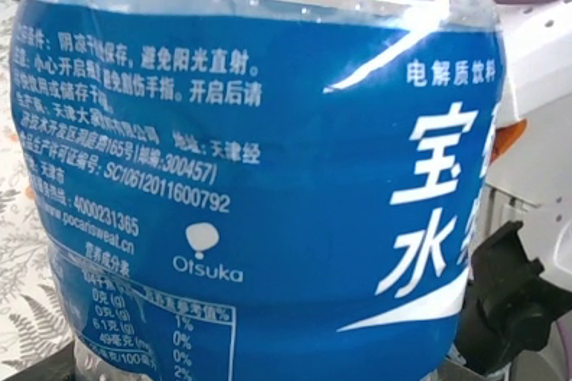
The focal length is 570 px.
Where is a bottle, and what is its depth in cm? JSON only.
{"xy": [256, 93], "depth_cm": 5.5}
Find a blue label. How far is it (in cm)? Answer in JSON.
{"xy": [256, 185], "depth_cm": 5.8}
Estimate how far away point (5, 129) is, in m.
0.63
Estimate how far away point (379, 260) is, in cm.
6.4
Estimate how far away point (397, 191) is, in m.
0.06
